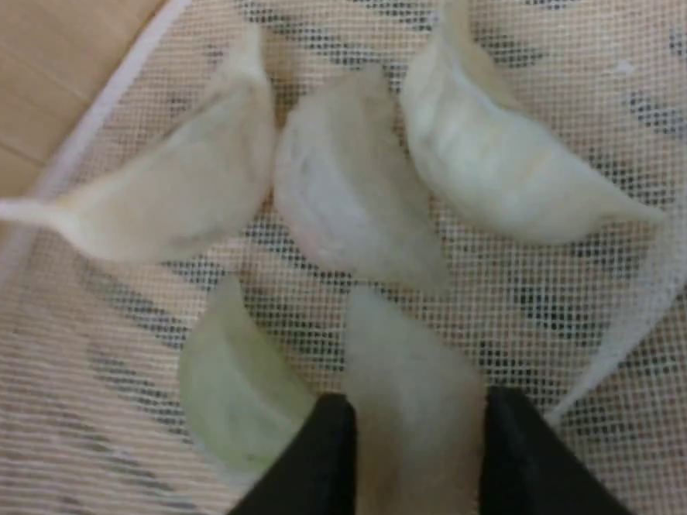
Camera-to-whitish dumpling at pixel (410, 364) range?
Answer: 11.6 centimetres
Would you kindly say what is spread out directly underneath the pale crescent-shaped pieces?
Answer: A thin mesh cloth
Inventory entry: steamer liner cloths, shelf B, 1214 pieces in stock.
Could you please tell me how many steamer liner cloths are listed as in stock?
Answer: 1214 pieces
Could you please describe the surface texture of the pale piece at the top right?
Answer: It has soft creases and ridges on its surface.
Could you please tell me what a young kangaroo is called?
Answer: A joey
Could you work out the distance between the whitish dumpling at pixel (410, 364) and the surface at (609, 62)?
Answer: 6.8 centimetres
Estimate the real-world distance between the surface at (292, 488) and the surface at (12, 300).
Answer: 9.6 centimetres
Is the surface at (12, 300) at a shallower depth than the surface at (292, 488)? Write 1 for yes and 0 for no.
Answer: 0
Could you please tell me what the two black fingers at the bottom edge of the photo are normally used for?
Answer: They are normally used for gripping and picking things up.
